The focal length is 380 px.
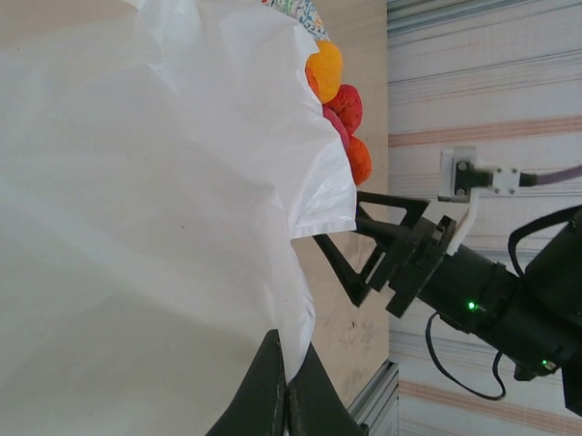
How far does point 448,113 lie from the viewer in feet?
2.360

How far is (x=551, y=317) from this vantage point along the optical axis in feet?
0.858

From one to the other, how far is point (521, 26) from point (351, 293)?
0.632 metres

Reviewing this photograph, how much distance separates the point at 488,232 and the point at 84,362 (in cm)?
68.8

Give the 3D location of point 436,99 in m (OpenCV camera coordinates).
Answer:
(0.280, -0.228, 0.727)

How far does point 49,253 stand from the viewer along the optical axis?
0.206 meters

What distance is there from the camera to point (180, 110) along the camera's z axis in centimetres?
24.4

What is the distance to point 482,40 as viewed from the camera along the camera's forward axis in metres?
0.678

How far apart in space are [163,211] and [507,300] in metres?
0.252

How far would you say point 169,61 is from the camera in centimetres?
24.2

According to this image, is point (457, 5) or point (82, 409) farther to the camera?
point (457, 5)

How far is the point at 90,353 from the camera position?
22.3cm

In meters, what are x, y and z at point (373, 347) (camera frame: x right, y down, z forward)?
(0.145, 0.229, 0.668)

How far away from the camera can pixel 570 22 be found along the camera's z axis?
2.010 ft

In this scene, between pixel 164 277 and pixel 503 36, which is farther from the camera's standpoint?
pixel 503 36

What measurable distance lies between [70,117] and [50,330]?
122 mm

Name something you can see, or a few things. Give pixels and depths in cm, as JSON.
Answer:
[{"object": "plastic bag", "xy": [122, 229], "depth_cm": 23.9}]

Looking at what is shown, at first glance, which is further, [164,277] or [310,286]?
[310,286]
